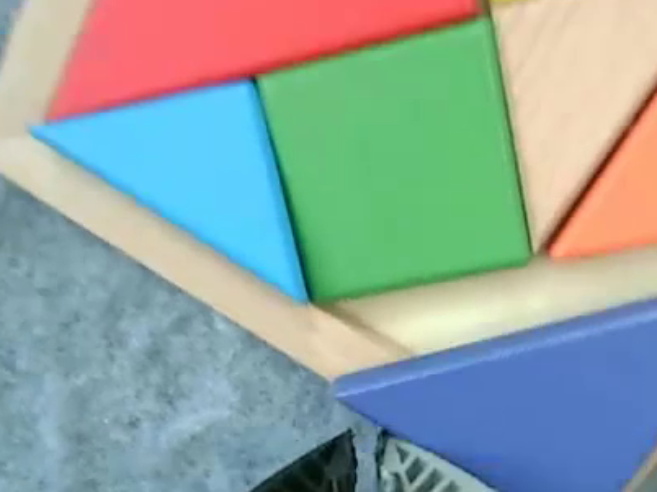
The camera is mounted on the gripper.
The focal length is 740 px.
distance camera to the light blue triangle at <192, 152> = 4 inches.
